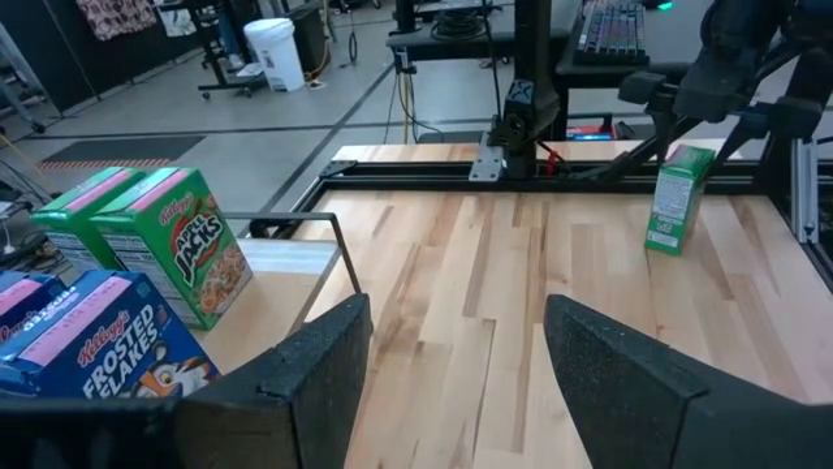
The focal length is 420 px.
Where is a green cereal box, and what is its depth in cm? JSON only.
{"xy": [163, 227], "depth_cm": 31.3}
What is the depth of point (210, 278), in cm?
35.9
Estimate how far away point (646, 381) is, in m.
0.066
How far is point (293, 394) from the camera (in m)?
0.059
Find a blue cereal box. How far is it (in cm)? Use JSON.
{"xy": [106, 345], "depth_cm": 21.5}
